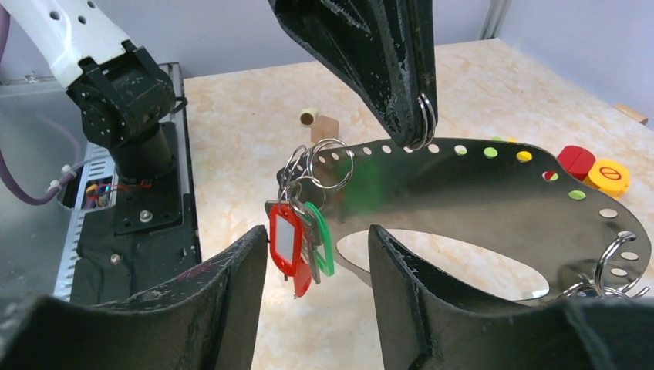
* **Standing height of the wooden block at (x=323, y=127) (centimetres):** 3.0
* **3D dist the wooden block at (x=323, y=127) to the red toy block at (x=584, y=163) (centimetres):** 34.0
